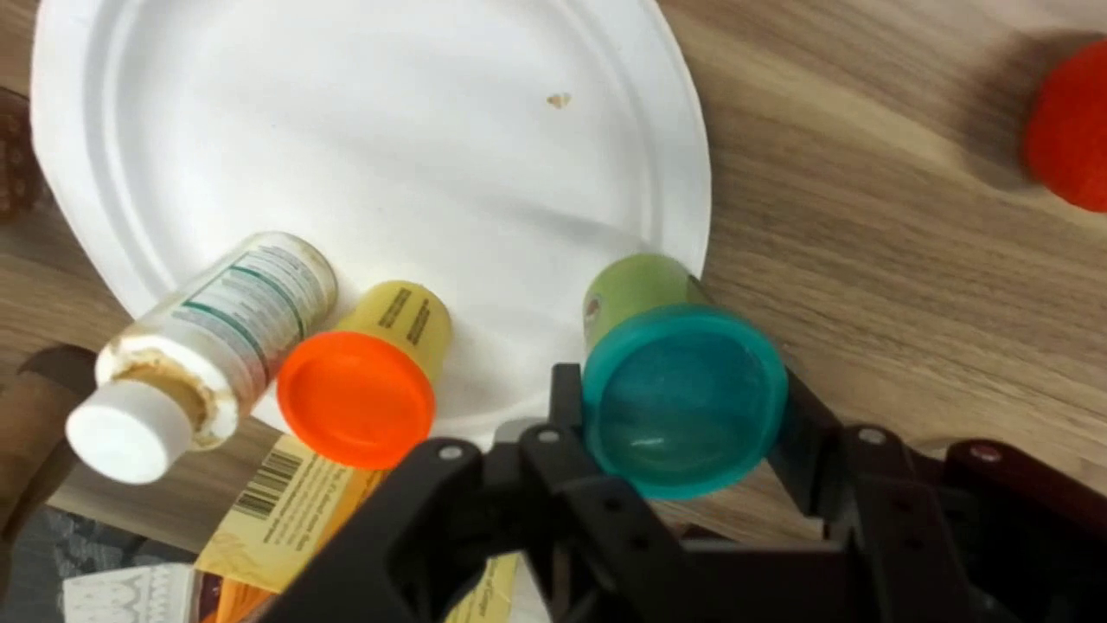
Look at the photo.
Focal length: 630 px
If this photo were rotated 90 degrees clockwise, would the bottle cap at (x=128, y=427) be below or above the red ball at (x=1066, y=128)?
above

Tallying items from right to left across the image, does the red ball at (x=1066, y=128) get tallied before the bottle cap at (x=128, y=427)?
yes

